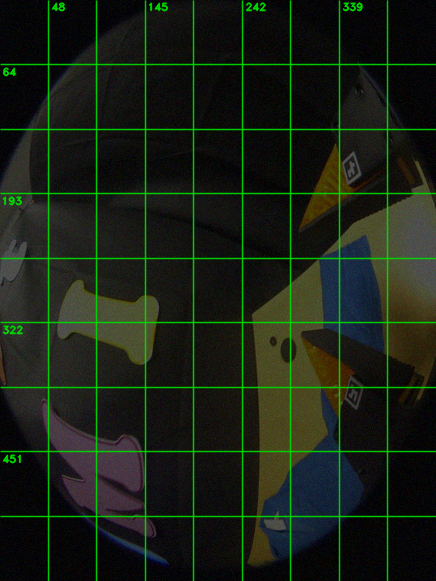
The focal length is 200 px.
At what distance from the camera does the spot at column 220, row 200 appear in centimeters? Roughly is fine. Depth: 59 centimetres.
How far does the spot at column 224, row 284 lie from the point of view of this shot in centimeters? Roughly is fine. About 57 centimetres.
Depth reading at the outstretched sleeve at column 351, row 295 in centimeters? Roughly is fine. Somewhere near 23 centimetres.
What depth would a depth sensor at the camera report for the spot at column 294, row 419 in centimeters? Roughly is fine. It's about 29 centimetres away.
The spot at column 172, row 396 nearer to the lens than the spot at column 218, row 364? yes
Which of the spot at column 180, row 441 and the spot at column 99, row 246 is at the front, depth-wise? The spot at column 180, row 441 is nearer the lens.
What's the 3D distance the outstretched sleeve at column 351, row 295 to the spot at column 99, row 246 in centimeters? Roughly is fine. About 67 centimetres, straight-line.
